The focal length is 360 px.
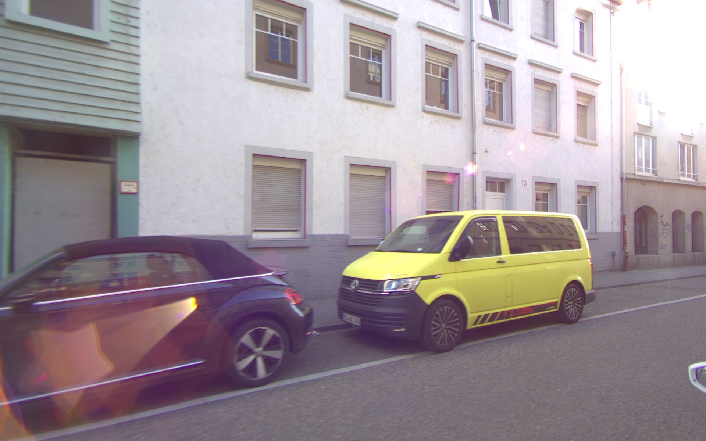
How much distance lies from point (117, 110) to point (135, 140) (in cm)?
50

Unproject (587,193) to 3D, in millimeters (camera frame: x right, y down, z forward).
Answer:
(8317, -1027, 13009)

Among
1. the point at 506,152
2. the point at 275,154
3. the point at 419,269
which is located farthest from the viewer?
the point at 506,152

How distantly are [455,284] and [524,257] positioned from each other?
62.4 inches

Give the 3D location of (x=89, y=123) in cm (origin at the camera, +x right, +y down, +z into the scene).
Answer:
(-404, -146, 549)

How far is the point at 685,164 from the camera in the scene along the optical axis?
1630 centimetres

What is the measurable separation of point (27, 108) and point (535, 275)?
25.9 feet

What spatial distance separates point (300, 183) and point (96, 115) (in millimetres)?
3619

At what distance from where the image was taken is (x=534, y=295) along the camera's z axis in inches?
226

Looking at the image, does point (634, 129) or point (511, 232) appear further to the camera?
point (634, 129)

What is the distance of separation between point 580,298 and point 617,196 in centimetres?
959

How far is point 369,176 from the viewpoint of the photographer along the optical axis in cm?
863

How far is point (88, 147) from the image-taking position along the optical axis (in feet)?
27.6

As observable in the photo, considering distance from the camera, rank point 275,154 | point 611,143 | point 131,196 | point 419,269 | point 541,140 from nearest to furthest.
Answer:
1. point 419,269
2. point 131,196
3. point 275,154
4. point 541,140
5. point 611,143

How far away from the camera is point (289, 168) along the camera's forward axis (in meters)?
7.62

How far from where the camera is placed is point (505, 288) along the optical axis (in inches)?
212

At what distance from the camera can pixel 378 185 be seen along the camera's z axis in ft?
28.7

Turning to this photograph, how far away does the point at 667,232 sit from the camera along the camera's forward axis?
15.4 metres

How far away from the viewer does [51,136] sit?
24.5 ft

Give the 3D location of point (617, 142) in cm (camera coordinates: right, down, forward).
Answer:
(994, -293, 1374)

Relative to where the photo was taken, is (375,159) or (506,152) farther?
(506,152)

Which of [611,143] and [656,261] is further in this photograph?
[656,261]

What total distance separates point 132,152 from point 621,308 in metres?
9.37
